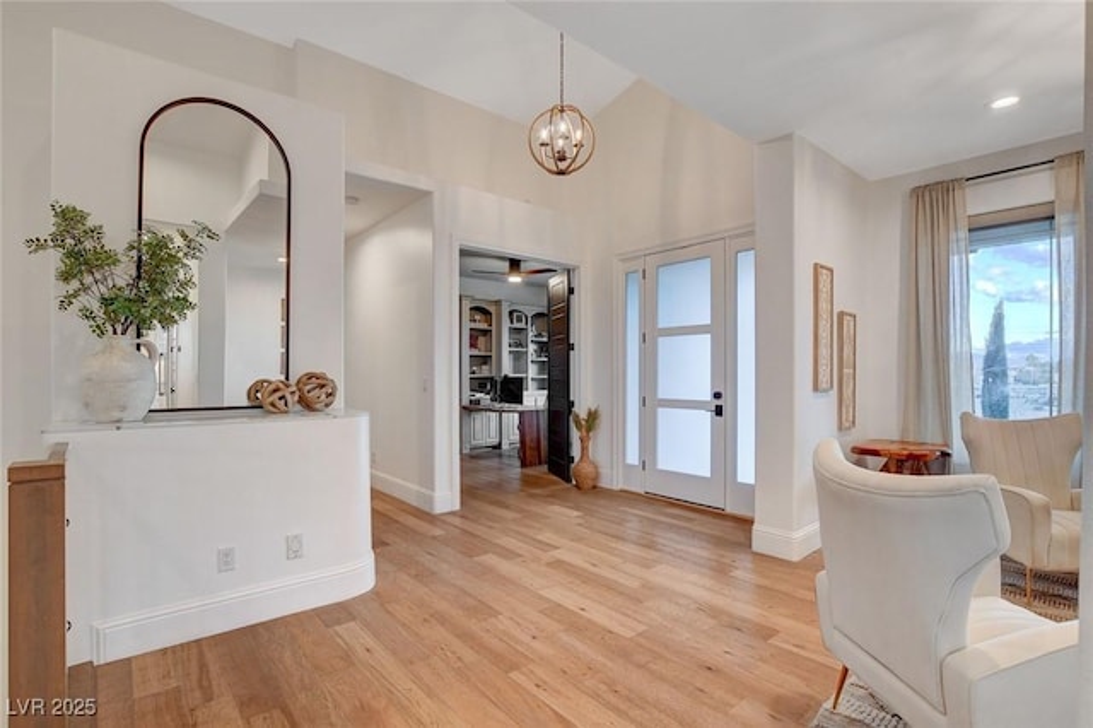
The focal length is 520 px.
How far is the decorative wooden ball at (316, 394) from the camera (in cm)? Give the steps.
Endpoints: (295, 391), (338, 391)
Physical size ≈ 24.4 cm
Apparent size = 338 - 295 = 43 px
Distance = focal length × physical size / apparent size = 520 × 24.4 / 43 = 295.1 cm
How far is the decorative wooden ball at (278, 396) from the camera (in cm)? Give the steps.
Endpoints: (260, 396), (297, 396)
Physical size ≈ 20.1 cm
Apparent size = 297 - 260 = 37 px
Distance = focal length × physical size / apparent size = 520 × 20.1 / 37 = 282.5 cm
